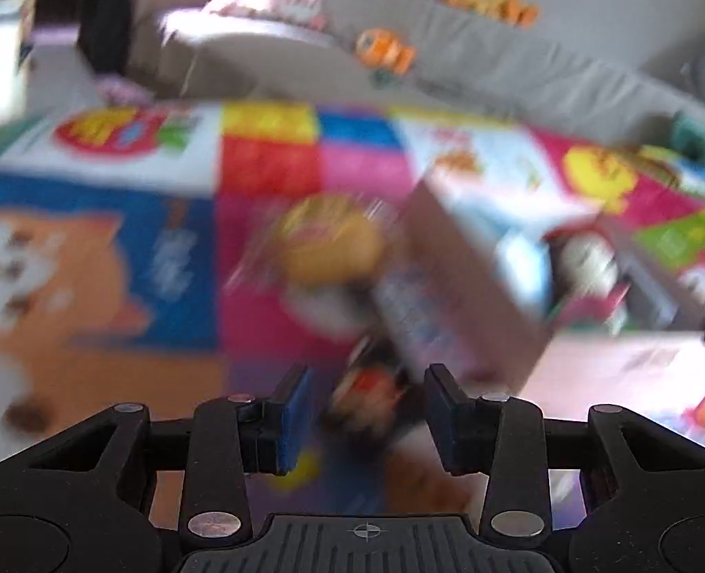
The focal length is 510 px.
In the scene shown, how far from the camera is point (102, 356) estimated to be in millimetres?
233

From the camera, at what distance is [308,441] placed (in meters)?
0.230

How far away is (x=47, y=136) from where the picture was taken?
39.8 cm

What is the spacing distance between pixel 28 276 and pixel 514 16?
1.558 meters

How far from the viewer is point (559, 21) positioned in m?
1.369

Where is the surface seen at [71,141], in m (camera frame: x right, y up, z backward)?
(-0.253, 0.125, -0.399)

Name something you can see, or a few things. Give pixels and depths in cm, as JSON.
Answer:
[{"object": "multicoloured play mat", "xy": [41, 244], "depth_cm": 28.3}, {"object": "pink box", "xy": [473, 271], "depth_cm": 29.8}, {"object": "beige sofa", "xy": [501, 51], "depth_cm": 131.7}]

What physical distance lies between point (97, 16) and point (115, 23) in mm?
93

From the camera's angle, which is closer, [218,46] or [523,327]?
[523,327]

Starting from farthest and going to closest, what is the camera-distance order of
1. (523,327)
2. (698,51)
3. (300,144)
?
(698,51) → (300,144) → (523,327)

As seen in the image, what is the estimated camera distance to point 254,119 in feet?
1.630

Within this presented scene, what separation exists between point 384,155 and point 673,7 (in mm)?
1224

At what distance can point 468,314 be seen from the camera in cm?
29.8

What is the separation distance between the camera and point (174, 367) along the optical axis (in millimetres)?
243

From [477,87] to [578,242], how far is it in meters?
1.186

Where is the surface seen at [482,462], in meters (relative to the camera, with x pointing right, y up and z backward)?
(0.027, -0.037, -0.101)

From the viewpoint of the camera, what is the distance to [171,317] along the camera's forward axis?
272 mm

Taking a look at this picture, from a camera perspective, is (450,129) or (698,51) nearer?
(450,129)
